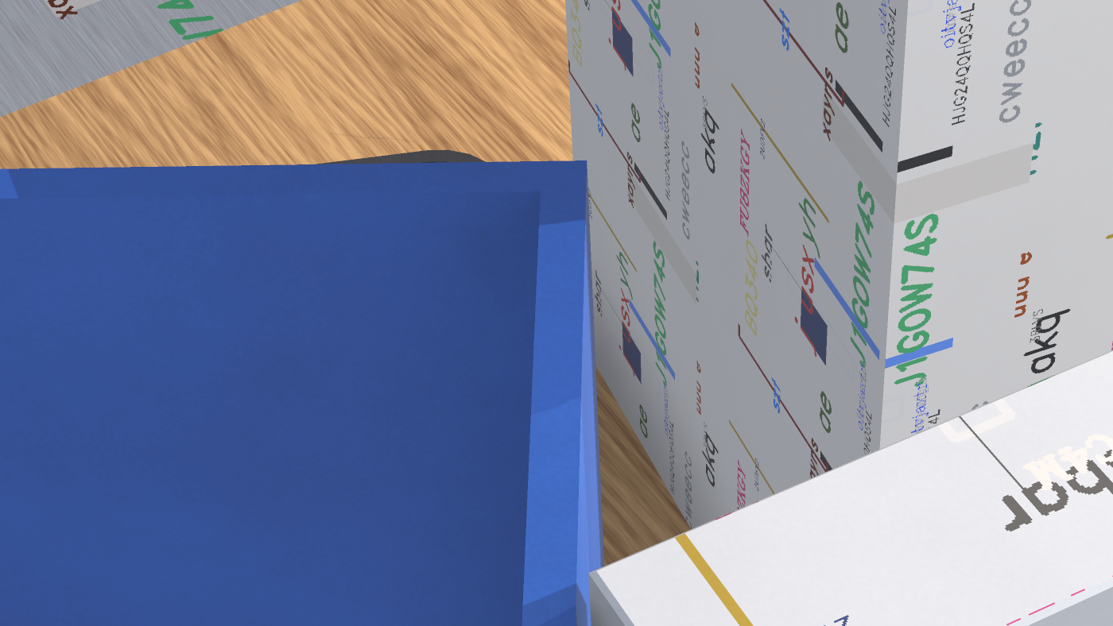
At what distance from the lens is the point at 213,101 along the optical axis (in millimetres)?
709

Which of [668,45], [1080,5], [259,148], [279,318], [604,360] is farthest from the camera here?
[259,148]

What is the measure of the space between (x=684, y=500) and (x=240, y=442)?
6.05 inches

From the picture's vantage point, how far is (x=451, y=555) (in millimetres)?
486

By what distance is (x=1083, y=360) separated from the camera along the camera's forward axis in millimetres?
471

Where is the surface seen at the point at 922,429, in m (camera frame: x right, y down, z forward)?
(0.063, 0.020, 0.467)

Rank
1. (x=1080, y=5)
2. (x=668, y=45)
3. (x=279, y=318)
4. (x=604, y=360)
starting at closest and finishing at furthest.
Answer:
(x=1080, y=5) → (x=279, y=318) → (x=668, y=45) → (x=604, y=360)

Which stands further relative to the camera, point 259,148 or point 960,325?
point 259,148

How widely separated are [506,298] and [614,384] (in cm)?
18.4

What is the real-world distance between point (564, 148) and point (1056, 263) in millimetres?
255

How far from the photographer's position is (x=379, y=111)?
0.703 meters

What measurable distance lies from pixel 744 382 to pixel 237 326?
0.121 m

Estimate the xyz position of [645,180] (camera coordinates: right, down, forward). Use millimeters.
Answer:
(18, -27, 552)

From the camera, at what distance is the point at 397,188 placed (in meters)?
0.426

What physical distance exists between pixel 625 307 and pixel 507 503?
0.413 ft

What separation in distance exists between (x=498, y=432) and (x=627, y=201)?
0.117 meters

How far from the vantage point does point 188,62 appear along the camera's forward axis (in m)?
0.721

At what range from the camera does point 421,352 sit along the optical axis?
17.70 inches

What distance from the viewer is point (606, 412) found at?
2.045 feet

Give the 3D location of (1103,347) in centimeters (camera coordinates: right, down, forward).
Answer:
(9.5, 0.6, 47.1)

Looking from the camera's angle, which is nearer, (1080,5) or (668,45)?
(1080,5)

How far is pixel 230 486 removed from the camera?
474mm

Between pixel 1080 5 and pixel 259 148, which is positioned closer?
pixel 1080 5
